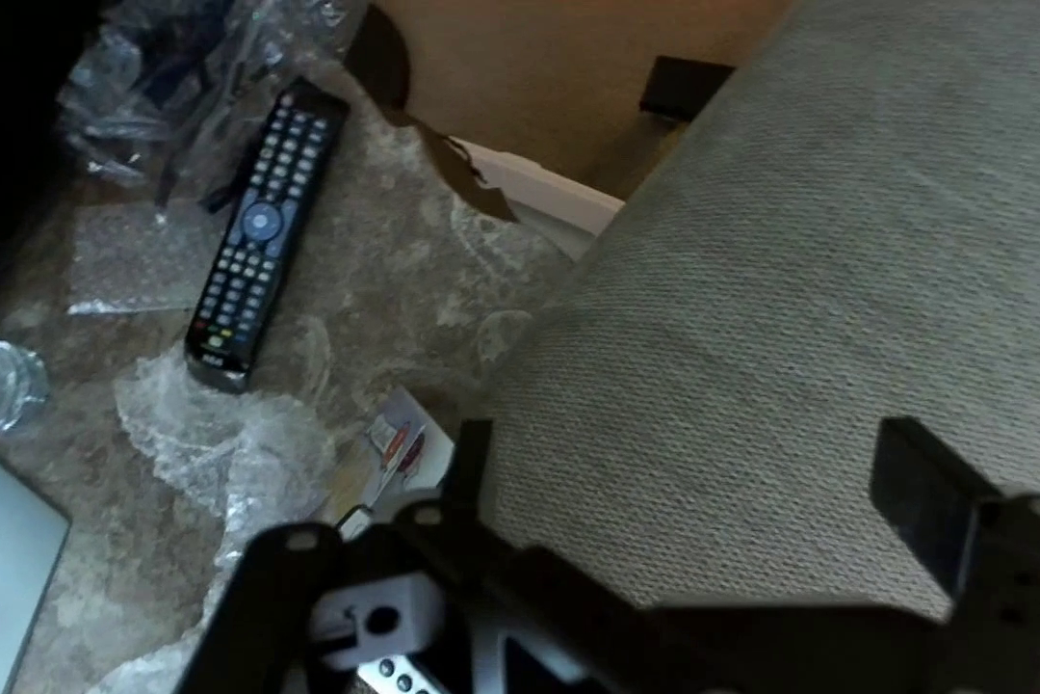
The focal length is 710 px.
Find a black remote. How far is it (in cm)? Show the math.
Pixel: (309, 114)
Endpoints: (205, 383), (315, 87)
Span in pixels = sqrt((315 - 205)^2 + (383 - 87)^2) = 316 px
Physical span ≈ 21.4 cm
Distance = focal length * physical span / span in pixels = 710 * 21.4 / 316 = 48.1 cm
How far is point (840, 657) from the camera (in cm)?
8.6
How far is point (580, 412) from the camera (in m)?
0.304
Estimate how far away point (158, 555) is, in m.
0.481
